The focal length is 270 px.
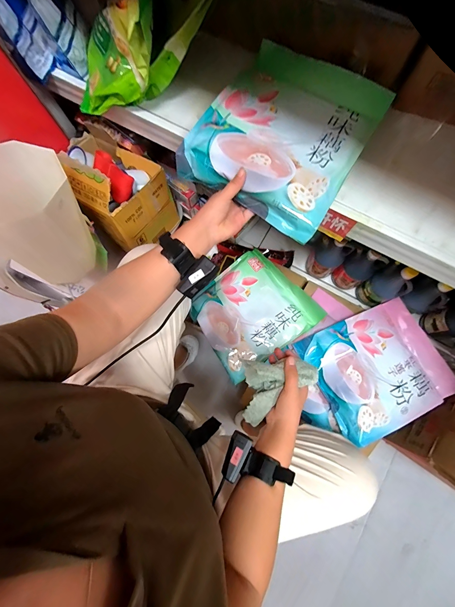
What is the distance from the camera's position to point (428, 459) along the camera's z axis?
2.154ft

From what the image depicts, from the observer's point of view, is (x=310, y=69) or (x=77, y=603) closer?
(x=77, y=603)

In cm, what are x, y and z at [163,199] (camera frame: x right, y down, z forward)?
(-17.0, -27.8, 71.4)

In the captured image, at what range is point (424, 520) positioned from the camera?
0.810 metres

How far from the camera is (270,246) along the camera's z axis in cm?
87.9

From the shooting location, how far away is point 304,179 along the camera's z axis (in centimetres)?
45.1

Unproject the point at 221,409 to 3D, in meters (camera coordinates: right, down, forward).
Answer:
(-0.023, 0.371, 0.941)

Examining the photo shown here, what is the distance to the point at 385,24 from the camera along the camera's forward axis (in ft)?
1.381

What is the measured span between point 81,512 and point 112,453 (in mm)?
57

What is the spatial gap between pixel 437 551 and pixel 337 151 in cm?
112.9

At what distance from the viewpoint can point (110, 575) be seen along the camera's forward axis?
0.605 feet

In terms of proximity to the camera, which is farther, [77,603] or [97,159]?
[97,159]

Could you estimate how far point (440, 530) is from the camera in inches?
31.31

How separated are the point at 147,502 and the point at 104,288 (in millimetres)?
249

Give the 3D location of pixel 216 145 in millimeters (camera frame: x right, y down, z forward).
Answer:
(-20, -275, 466)

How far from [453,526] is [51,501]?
1.119 metres

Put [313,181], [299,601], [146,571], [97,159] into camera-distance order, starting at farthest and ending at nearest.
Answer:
[299,601] → [97,159] → [313,181] → [146,571]

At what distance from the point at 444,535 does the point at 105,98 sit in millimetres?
1420

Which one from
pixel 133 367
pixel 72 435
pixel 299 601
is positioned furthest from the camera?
pixel 299 601

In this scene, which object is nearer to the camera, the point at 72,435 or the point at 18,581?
the point at 18,581

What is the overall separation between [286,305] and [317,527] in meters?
0.467

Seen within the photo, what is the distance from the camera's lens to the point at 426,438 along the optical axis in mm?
691

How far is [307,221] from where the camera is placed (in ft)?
1.438
